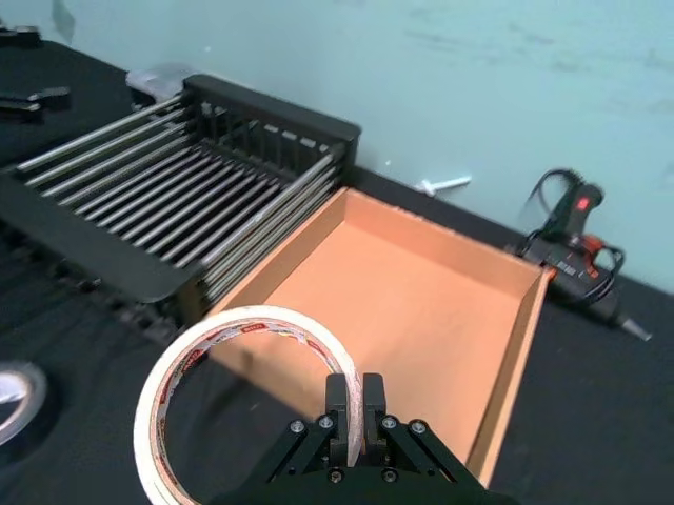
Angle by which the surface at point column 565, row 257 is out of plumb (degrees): 60
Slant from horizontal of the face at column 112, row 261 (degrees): 2
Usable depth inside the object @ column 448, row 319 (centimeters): 3.7
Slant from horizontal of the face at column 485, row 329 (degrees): 1
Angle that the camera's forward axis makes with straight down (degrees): 47
